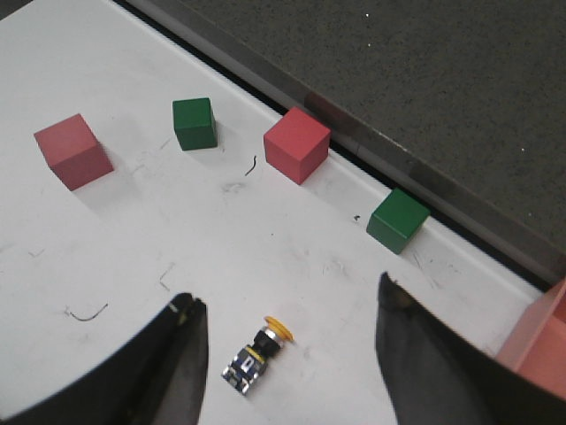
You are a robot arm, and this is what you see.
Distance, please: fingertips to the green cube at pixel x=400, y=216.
The gap is 39.1 cm.
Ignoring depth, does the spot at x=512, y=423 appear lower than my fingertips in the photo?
Yes.
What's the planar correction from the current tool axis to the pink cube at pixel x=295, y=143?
The alignment correction needed for the pink cube at pixel x=295, y=143 in the tool frame is 1.2 cm to the right and 4.6 cm down.
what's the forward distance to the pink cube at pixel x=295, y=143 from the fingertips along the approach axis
Approximately 41.1 cm.
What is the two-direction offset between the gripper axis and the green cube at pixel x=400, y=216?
It's 12.7 cm to the right and 11.4 cm down in the gripper's frame.
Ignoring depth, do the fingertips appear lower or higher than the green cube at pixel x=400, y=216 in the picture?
The fingertips are lower in the picture.
